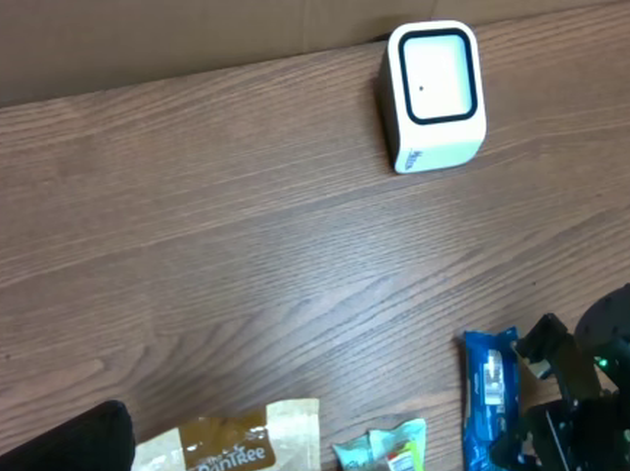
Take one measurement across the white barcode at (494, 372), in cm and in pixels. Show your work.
Physical span ~ 5.0 cm
Edges: (494, 351), (494, 405)
Span in pixels = 405 - 351 = 54 px
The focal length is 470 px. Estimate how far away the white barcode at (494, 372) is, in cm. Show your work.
Depth = focal length * physical span / span in pixels = 470 * 5.0 / 54 = 43.5 cm
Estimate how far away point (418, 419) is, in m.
0.447
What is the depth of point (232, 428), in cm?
38.4
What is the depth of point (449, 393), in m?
0.458
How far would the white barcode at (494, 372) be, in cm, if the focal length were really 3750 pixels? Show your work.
Depth = focal length * physical span / span in pixels = 3750 * 5.0 / 54 = 347.2 cm
